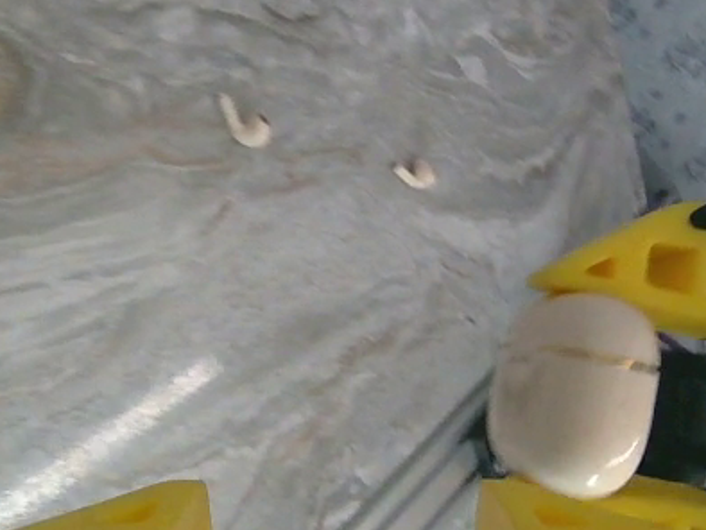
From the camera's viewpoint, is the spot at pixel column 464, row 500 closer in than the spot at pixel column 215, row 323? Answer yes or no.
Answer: no
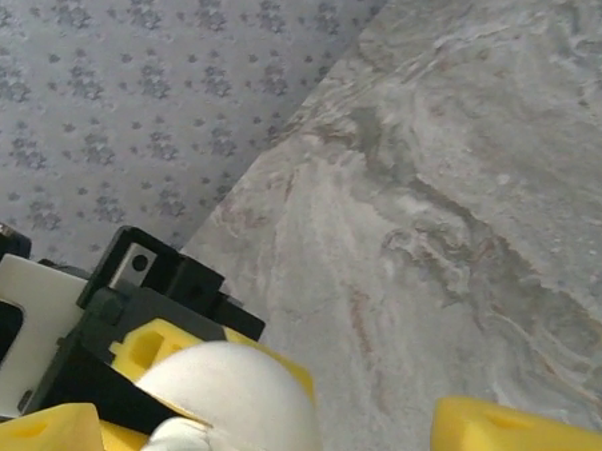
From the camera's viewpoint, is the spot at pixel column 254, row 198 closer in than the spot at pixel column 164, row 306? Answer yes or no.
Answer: no
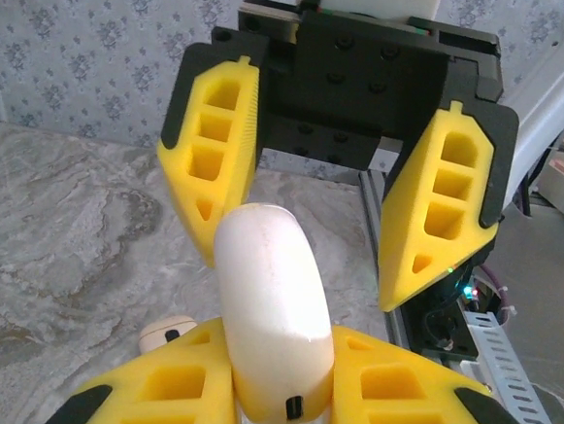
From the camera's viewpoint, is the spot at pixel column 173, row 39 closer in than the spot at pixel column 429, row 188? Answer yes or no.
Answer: no
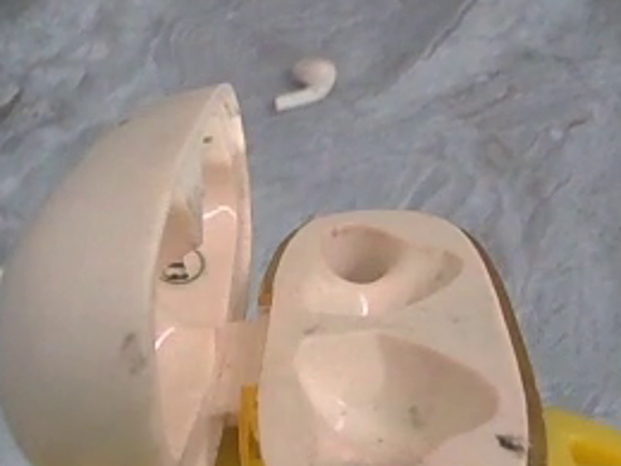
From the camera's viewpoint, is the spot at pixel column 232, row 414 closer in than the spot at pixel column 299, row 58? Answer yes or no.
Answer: yes
